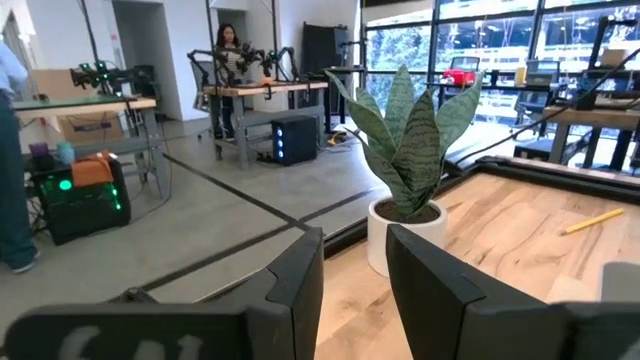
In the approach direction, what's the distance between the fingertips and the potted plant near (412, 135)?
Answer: approx. 214 mm
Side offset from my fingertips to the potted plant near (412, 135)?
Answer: 75 mm right
